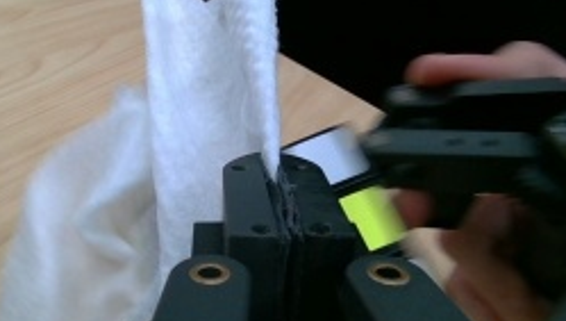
From the lens, point (x=37, y=208) is about 8.2 in away.
In this photo, of point (x=478, y=215) and point (x=185, y=310), the one closer to the camera is point (x=185, y=310).
In this image, the depth of the cube near (x=371, y=219) is roughly 5.2 in.
The wipe near (x=192, y=144) appears at a camera distance of 6.3 in.
Depth-wise, point (x=542, y=265) exceeds point (x=421, y=294) by 4.2 in.
The straight-line distance between the wipe near (x=192, y=144) and the cube near (x=371, y=219) is 2.5 in.
As for point (x=237, y=183) and point (x=178, y=249), the farther away is point (x=178, y=249).
